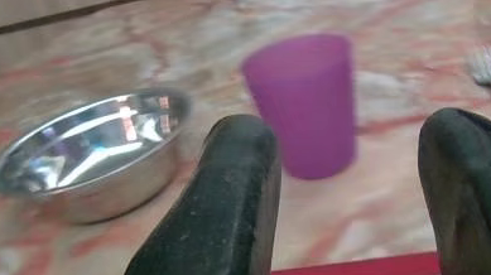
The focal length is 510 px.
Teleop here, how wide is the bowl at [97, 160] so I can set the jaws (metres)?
0.115
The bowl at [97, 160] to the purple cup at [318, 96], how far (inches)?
7.9
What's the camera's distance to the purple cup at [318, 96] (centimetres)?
30.9
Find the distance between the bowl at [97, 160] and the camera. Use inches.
15.7
